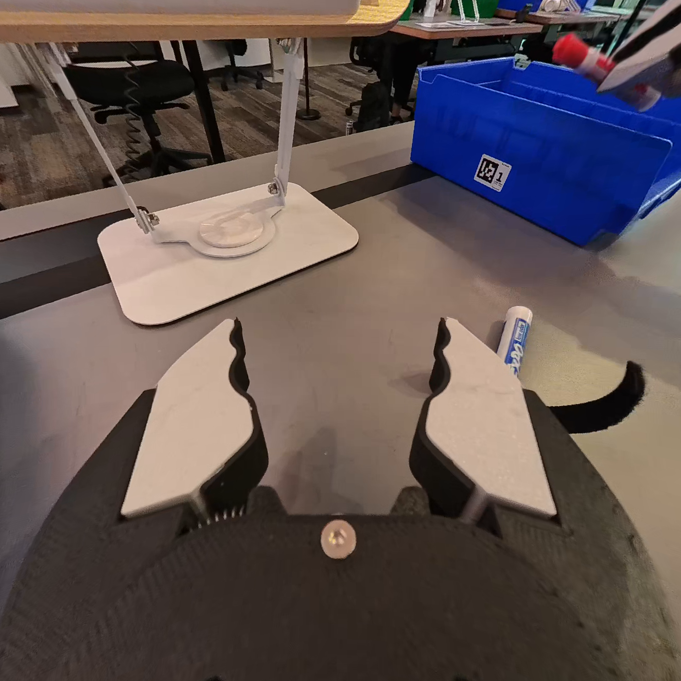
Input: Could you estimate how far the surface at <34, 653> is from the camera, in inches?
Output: 1.6 in
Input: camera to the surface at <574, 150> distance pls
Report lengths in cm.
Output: 27.3 cm
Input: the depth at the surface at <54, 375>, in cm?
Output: 19.3 cm
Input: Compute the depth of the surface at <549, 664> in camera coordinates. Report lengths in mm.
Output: 39 mm
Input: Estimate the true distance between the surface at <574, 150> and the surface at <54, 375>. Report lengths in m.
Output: 0.472 m
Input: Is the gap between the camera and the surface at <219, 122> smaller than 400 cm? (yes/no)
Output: yes
